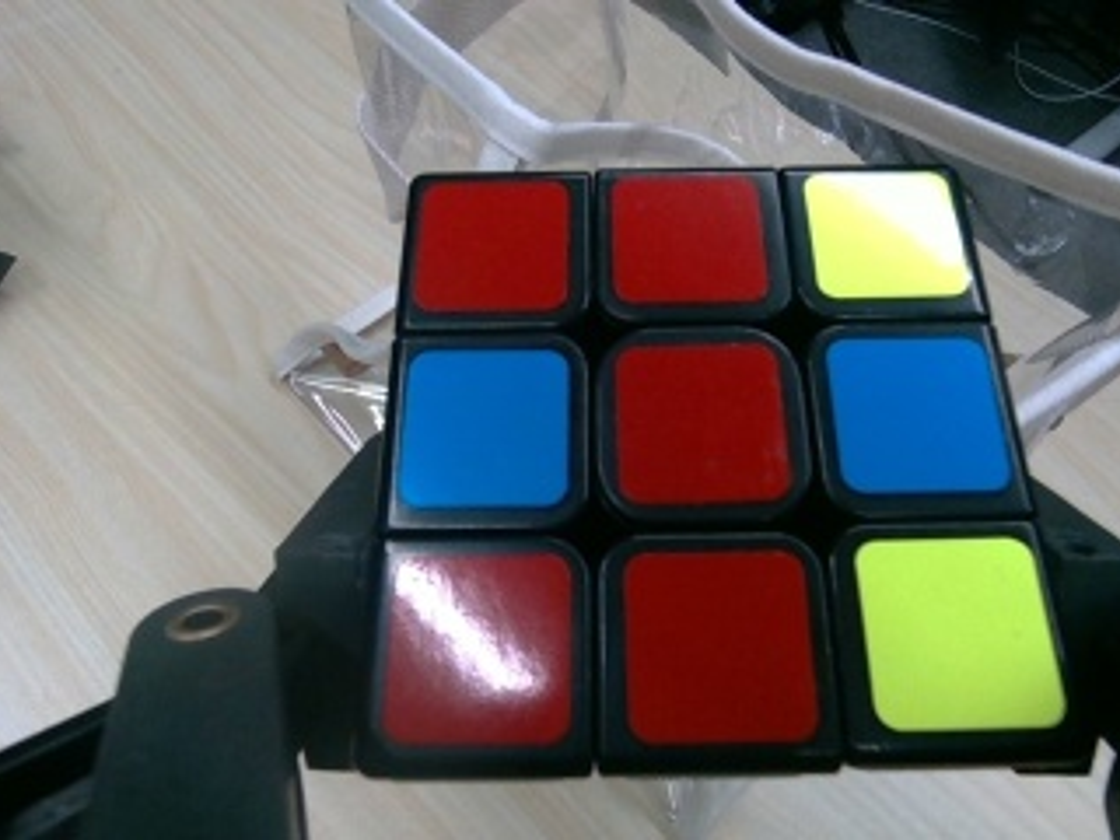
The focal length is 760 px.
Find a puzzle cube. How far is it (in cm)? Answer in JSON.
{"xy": [712, 470], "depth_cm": 5.9}
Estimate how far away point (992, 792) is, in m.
0.28
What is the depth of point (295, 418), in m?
0.32
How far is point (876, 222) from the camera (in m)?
0.07
